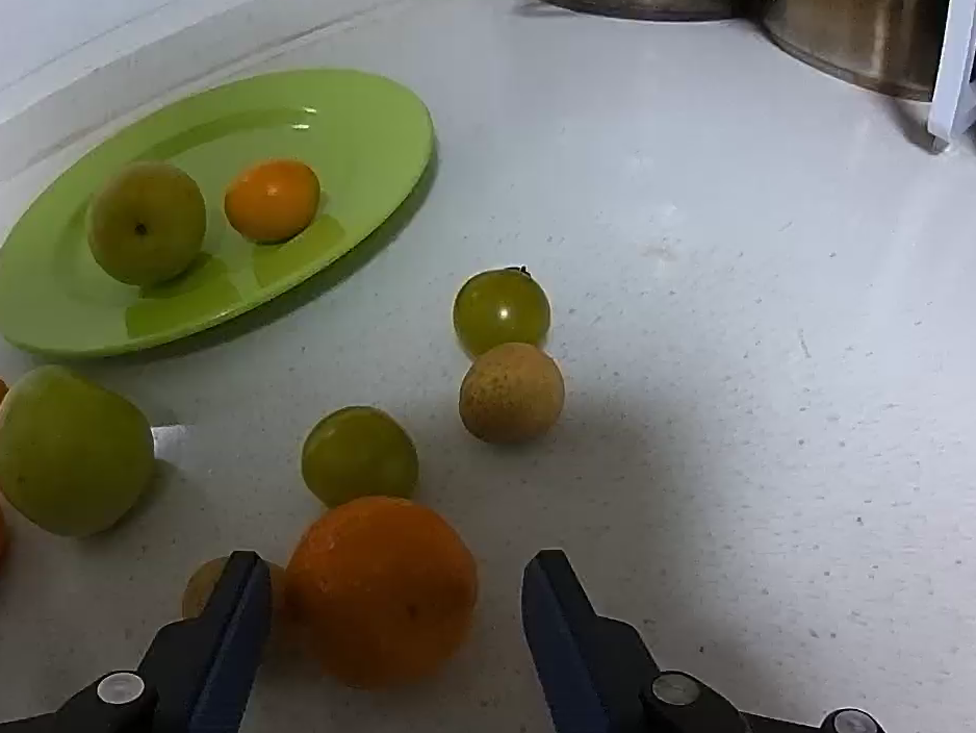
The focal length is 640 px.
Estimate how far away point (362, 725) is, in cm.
13.2
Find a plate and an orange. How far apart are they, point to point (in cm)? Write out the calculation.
Plate: at (361, 129), depth: about 28.4 cm
Orange: at (384, 580), depth: about 11.8 cm
Offset across the image: about 15.9 cm
Depth offset = 28.4 - 11.8 = 16.6 cm
Total distance = sqrt(offset across the image^2 + depth offset^2) = sqrt(15.9^2 + 16.6^2) = 23.0 cm
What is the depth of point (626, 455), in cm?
16.4
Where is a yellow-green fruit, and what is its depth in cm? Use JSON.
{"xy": [72, 454], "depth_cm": 15.3}
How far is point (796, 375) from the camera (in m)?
0.17
